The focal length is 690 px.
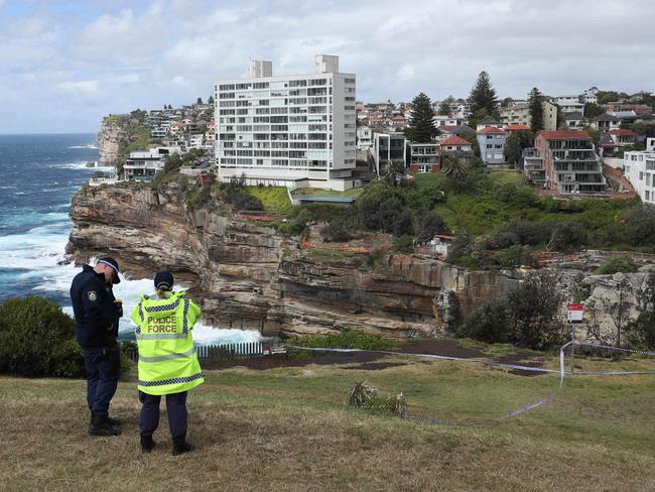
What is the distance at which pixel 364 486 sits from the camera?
8172 mm

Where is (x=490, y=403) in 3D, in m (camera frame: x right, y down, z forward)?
(4.09, 3.96, 17.22)

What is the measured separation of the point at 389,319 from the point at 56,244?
46500mm

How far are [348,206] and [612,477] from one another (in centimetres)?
4516

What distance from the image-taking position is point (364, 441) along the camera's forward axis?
32.1 feet

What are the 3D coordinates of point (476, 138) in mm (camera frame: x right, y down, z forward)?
(15457, -11160, 71250)

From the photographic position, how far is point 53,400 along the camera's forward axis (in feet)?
36.6

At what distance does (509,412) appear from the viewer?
1606cm

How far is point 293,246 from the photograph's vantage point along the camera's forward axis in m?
46.2

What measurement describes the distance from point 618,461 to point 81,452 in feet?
25.4

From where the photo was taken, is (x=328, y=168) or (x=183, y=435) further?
(x=328, y=168)

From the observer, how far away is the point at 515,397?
706 inches

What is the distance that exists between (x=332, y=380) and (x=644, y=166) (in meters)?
37.5

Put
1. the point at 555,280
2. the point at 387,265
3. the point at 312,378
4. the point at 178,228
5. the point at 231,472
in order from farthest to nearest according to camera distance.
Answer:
the point at 178,228 > the point at 387,265 > the point at 555,280 > the point at 312,378 > the point at 231,472

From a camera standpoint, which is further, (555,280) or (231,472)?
(555,280)

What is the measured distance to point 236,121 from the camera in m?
70.1

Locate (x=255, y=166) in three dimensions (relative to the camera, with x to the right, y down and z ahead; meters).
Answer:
(-7.28, -8.00, 69.25)

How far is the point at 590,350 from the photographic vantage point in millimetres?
28641

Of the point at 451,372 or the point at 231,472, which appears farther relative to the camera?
the point at 451,372

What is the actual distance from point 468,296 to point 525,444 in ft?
91.3

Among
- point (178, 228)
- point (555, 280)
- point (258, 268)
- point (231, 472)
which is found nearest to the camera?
point (231, 472)

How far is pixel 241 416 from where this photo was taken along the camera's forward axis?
10.6 metres

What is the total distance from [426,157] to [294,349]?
4499cm
